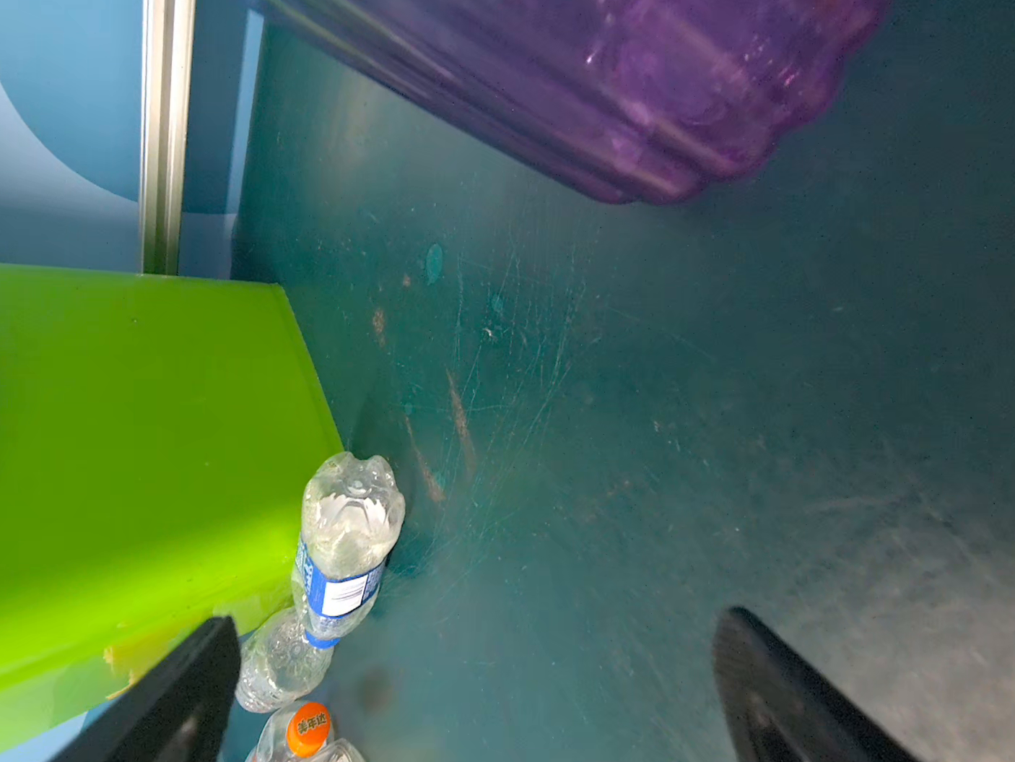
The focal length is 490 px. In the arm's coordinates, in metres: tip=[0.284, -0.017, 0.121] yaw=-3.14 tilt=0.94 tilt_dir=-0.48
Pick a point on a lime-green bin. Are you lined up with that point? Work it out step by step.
Lime-green bin: pixel (141, 430)
Going straight down, the gripper lands at: (707, 498)
Gap right in the picture ≈ -0.284 m
Gap up in the picture ≈ -0.007 m (as if seen from straight overhead; perspective puts the point's pixel above the landing spot)
Picture right, in the arm's axes = (cos(yaw), sin(yaw)) = (cos(-3.14), sin(-3.14)) = (-1.000, -0.002)
Picture up, in the arm's axes = (-sin(yaw), cos(yaw)) = (0.002, -1.000)
Move = gap right · picture right + gap up · picture up = -0.284 · (-1.000, -0.002) + (-0.007) · (0.002, -1.000) = (0.284, 0.008) m
New position = tip + move = (0.284, -0.017) + (0.284, 0.008) = (0.568, -0.009) m
Length of the move = √(0.284² + 0.008²) = 0.284 m
Lined up (within 0.02 m)? 0.284 ≥ 0.02, so no
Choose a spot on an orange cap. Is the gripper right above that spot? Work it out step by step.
Orange cap: pixel (310, 726)
Going straight down, the gripper lands at: (707, 498)
Gap right in the picture ≈ -0.275 m
Gap up in the picture ≈ -0.237 m
Picture right, in the arm's axes = (cos(yaw), sin(yaw)) = (cos(-3.14), sin(-3.14)) = (-1.000, -0.002)
Picture up, in the arm's axes = (-sin(yaw), cos(yaw)) = (0.002, -1.000)
Move = gap right · picture right + gap up · picture up = -0.275 · (-1.000, -0.002) + (-0.237) · (0.002, -1.000) = (0.275, 0.238) m
New position = tip + move = (0.284, -0.017) + (0.275, 0.238) = (0.559, 0.221) m
Length of the move = √(0.275² + 0.238²) = 0.364 m
Lined up (within 0.02 m)? 0.364 ≥ 0.02, so no
